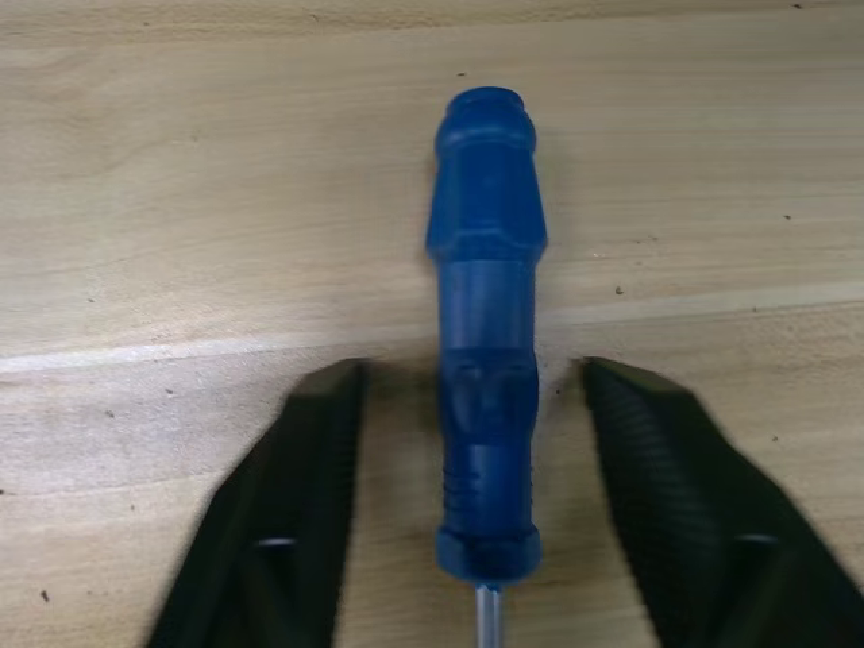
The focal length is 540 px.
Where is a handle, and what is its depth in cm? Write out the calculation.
Pixel: (486, 338)
Edges: (486, 88), (486, 582)
Apparent span = 582 - 88 = 494 px
Real span: about 8.8 cm
Depth = focal length * real span / apparent span = 540 * 8.8 / 494 = 9.6 cm
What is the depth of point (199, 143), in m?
0.113
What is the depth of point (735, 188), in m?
0.115
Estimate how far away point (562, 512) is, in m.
0.102
